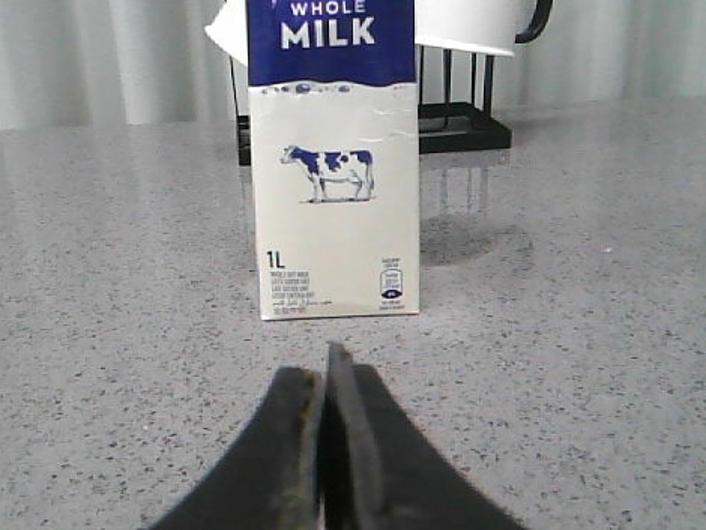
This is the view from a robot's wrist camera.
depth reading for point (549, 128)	69cm
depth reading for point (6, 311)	36cm
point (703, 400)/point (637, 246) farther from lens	point (637, 246)
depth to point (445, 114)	72cm
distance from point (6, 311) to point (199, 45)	47cm
